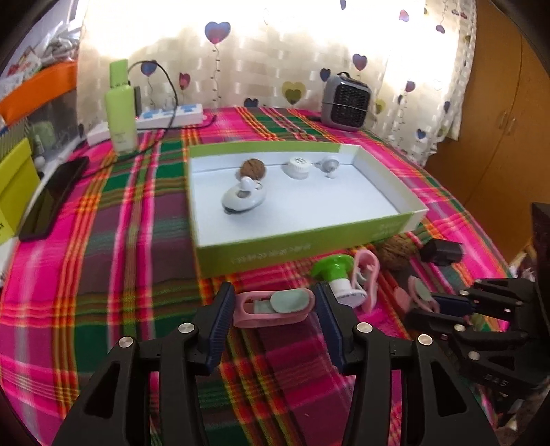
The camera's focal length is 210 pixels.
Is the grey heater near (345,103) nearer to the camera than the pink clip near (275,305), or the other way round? the pink clip
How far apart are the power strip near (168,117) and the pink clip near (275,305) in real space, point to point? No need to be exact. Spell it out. three hundred eighty-one millimetres
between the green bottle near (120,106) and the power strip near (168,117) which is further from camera the power strip
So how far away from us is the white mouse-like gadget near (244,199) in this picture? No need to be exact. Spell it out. one hundred seventy-eight millimetres
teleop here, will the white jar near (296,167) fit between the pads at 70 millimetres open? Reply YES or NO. YES
